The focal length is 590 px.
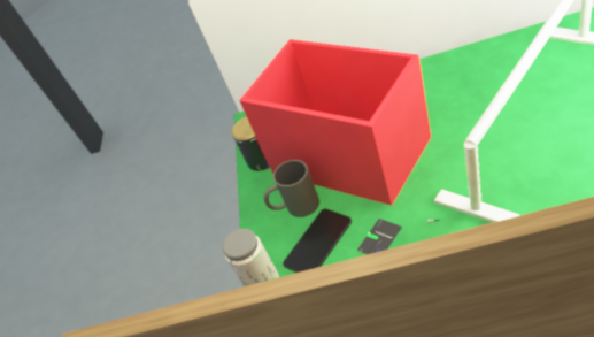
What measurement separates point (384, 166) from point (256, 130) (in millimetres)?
290

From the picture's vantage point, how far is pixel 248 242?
1040 mm

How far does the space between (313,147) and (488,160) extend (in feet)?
1.17

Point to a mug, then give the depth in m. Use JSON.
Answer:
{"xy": [297, 194], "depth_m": 1.179}

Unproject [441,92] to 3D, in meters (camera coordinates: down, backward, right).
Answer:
(-0.174, -1.369, 0.334)

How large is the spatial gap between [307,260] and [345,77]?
0.40 metres

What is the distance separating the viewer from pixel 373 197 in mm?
1195

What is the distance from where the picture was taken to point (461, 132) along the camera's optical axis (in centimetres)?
126.6

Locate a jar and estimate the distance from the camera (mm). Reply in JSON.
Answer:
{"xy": [248, 258], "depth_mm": 1035}

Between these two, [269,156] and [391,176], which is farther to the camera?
[269,156]

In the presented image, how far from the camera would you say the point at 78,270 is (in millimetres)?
2416

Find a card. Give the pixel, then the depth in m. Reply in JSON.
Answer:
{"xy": [379, 237], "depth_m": 1.138}

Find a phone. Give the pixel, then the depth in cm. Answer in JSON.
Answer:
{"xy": [317, 242], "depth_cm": 116.3}

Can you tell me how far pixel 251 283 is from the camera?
1.08 m

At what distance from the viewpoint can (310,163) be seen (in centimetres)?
122.7

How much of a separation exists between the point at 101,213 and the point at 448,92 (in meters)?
1.78

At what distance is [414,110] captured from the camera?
1.17 meters

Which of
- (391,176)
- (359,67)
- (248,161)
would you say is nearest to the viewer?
(391,176)

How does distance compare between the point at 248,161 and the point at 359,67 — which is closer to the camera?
the point at 359,67

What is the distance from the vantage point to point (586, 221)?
0.47 meters

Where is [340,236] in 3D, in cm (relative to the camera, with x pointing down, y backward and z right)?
(13.4, -115.9, 8.6)
